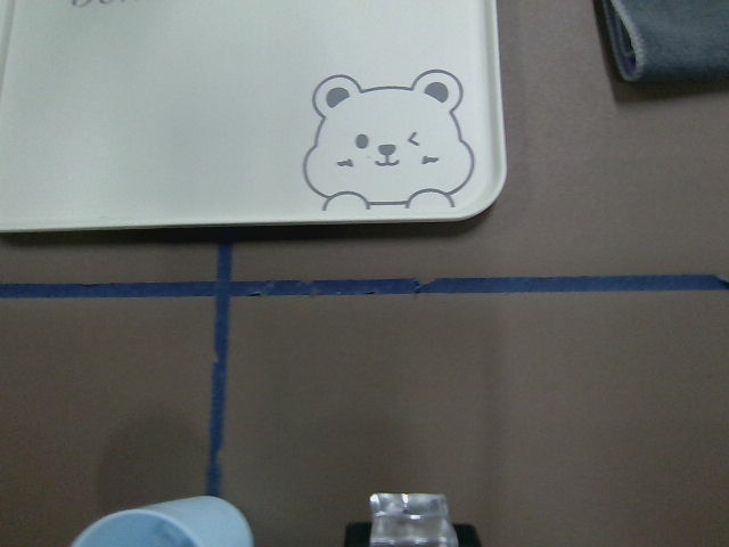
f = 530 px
From where the picture was taken, the spot at (254, 55) is about 37.8 centimeters away.
The depth of the spot at (550, 488) is 30.3 centimeters.
The segment joining the spot at (152, 127) and the spot at (336, 501) has a length of 28.2 centimeters.
Along the camera's viewing axis, the spot at (688, 147) is 33.3 centimeters out.
